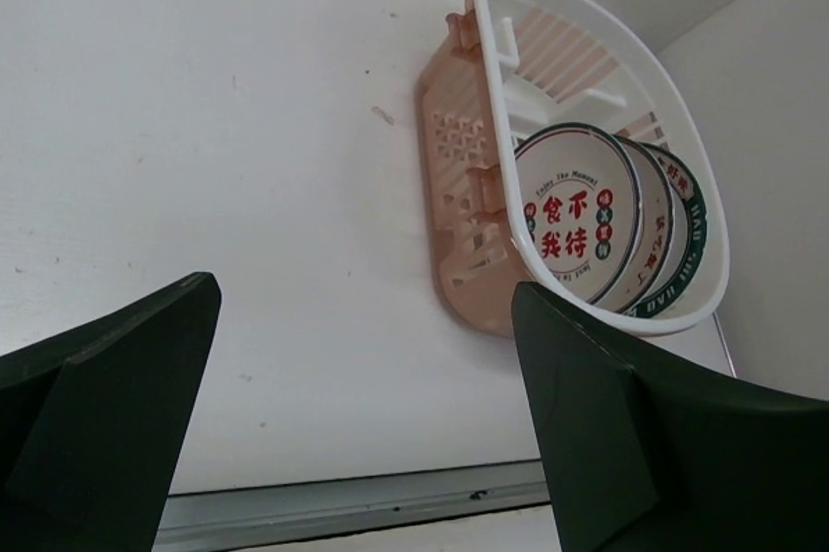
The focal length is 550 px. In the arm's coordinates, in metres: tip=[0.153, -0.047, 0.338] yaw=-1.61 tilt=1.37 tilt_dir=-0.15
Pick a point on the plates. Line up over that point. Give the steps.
Plates: at (576, 229)
Going straight down, the gripper lands at: (164, 416)
Offset right in the picture ≈ 0.330 m
Offset up in the picture ≈ 0.181 m
Picture right, in the arm's axes = (cos(yaw), sin(yaw)) = (cos(-1.61), sin(-1.61)) = (-0.039, -0.999)
Picture up, in the arm's axes = (-sin(yaw), cos(yaw)) = (0.999, -0.039)
Move = offset right × picture right + offset up × picture up = 0.330 × (-0.039, -0.999) + 0.181 × (0.999, -0.039) = (0.168, -0.337) m
Goal = tip + move = (0.153, -0.047) + (0.168, -0.337) = (0.321, -0.384) m
Distance to move = √(0.168² + (-0.337)²) = 0.377 m
Already lined up (within 0.02 m)? 0.377 ≥ 0.02, so no
